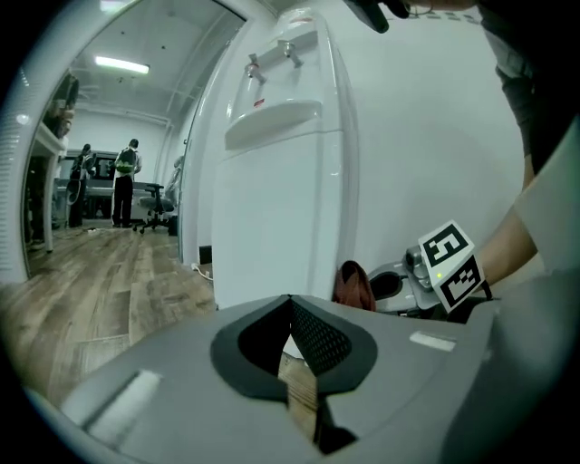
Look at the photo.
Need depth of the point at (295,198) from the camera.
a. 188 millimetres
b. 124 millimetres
a. 188 millimetres

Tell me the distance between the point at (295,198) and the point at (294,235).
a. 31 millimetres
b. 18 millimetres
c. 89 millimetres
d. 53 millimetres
d. 53 millimetres

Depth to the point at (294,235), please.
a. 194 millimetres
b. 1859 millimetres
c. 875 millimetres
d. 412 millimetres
a. 194 millimetres

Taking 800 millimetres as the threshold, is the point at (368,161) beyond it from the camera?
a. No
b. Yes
a. No

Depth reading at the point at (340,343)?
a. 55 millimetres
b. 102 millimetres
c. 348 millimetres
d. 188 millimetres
a. 55 millimetres

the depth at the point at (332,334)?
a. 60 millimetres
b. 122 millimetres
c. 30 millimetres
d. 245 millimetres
a. 60 millimetres

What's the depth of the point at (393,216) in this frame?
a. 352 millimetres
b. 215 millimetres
a. 352 millimetres

